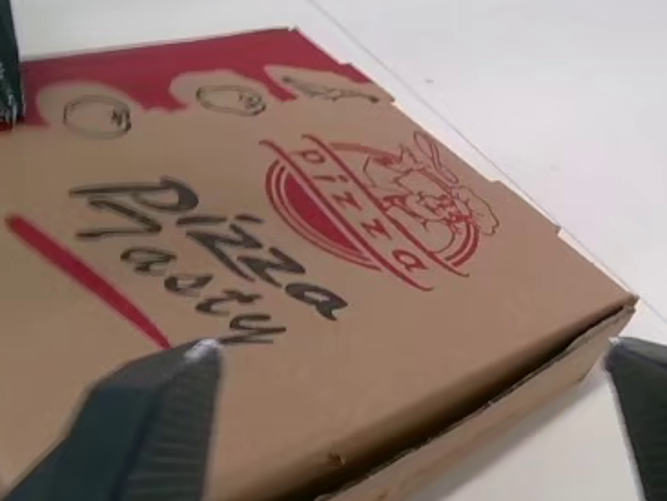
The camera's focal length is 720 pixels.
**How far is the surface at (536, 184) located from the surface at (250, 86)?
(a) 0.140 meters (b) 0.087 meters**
(a)

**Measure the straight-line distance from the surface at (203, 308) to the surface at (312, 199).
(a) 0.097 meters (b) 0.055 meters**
(b)

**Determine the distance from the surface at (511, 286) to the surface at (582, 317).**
0.021 meters.

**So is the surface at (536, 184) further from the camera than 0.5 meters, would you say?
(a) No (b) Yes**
(a)

